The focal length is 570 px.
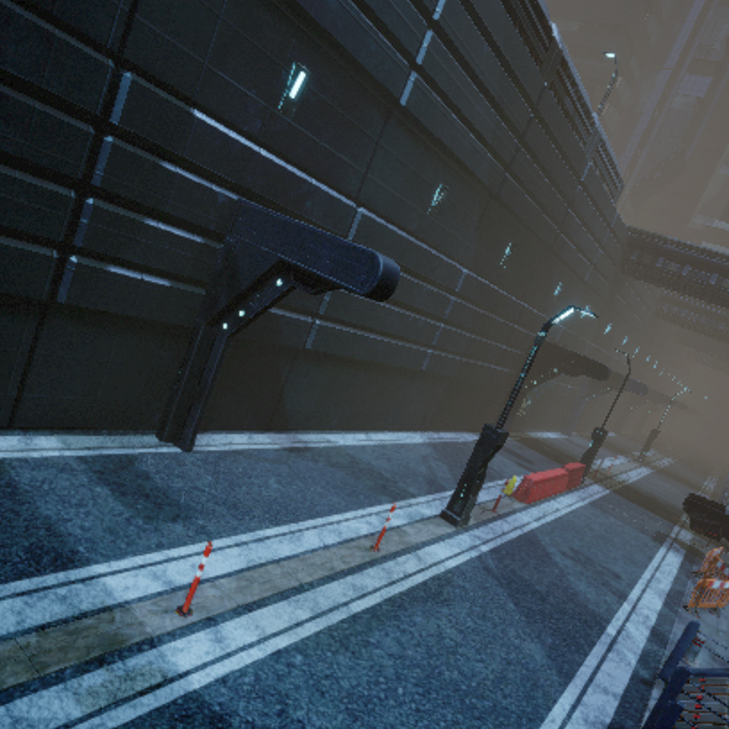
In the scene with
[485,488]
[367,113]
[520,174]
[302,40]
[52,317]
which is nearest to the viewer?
[52,317]

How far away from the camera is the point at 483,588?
10.6 m

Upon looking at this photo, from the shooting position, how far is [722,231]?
63160 mm

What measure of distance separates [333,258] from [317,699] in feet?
20.9

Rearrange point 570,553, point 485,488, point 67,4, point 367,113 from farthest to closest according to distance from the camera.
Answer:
point 485,488
point 570,553
point 367,113
point 67,4

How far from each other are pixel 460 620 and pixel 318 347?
7502mm

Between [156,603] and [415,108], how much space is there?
38.4ft

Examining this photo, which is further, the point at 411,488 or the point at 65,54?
the point at 411,488

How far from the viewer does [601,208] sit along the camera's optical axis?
83.7ft

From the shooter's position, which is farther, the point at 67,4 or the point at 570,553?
the point at 570,553

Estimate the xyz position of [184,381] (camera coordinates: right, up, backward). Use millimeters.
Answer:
(-3460, -362, -11245)

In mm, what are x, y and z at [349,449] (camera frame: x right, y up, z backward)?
(-387, -2380, -15693)

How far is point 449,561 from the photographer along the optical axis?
11152 mm

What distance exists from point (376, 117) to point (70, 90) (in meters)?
6.72

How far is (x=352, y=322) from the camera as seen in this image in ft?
49.4

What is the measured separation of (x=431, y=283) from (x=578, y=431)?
27999 mm

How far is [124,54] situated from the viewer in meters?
8.70

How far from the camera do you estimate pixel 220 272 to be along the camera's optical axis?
10.9 metres

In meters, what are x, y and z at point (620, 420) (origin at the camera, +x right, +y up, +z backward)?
(23.35, -5.21, -50.78)

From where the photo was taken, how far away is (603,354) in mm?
36811

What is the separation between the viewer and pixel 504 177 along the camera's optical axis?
18.1 meters

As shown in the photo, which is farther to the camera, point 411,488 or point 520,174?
point 520,174

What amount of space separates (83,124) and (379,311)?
8735 millimetres
